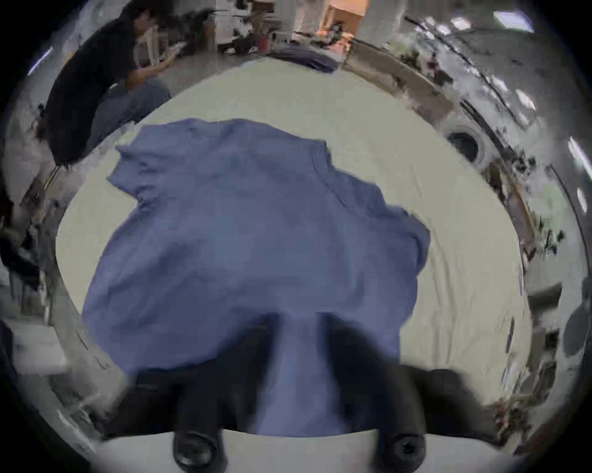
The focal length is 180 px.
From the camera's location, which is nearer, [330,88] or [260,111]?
[260,111]

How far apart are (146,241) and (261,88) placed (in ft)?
1.343

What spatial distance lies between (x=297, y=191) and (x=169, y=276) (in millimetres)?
157

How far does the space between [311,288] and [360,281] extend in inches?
2.09

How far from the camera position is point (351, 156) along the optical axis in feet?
0.935

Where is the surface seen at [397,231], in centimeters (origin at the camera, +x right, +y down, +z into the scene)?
(13.4, -0.8, 20.7)

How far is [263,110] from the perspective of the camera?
28.2 cm

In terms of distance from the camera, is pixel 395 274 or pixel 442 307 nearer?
pixel 395 274

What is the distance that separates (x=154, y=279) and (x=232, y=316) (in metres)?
0.083

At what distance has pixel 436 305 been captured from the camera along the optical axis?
23.0 centimetres

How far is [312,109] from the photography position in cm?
31.8

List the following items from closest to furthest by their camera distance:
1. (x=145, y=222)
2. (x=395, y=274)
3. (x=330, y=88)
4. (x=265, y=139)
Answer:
(x=145, y=222) < (x=395, y=274) < (x=265, y=139) < (x=330, y=88)

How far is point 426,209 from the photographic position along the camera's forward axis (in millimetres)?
299

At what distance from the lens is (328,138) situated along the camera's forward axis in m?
0.289

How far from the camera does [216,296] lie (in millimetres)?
138

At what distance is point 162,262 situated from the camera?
0.430 feet

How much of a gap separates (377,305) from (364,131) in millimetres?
363

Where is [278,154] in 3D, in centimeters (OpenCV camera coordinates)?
(-2.4, -11.0, 21.6)

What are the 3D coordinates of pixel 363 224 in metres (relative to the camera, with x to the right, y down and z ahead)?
(0.078, -0.014, 0.194)

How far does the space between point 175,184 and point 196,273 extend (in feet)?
0.335

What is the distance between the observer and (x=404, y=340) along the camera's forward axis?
19.7 centimetres

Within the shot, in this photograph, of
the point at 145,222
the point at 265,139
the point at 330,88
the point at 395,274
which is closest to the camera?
the point at 145,222
